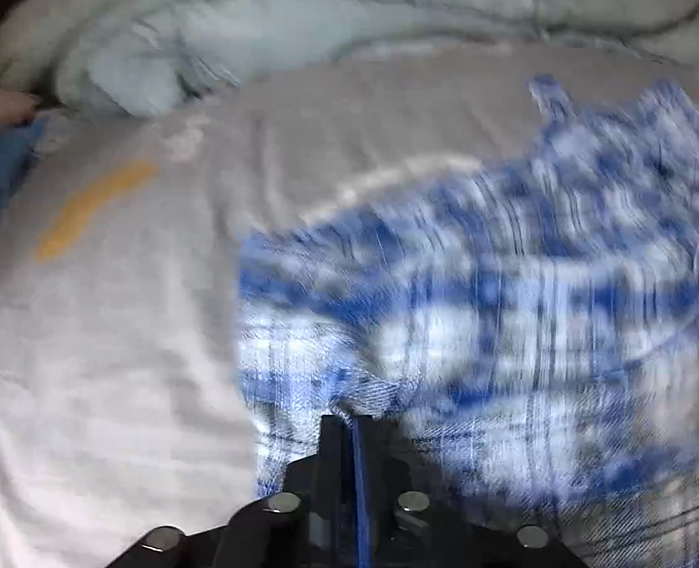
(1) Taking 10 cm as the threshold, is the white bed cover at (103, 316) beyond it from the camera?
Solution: yes
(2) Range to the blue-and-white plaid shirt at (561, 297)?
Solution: 13.5 cm
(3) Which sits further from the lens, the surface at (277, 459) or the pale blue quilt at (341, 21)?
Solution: the pale blue quilt at (341, 21)
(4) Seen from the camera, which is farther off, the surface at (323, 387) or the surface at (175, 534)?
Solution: the surface at (323, 387)
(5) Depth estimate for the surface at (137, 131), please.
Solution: 39.3 cm
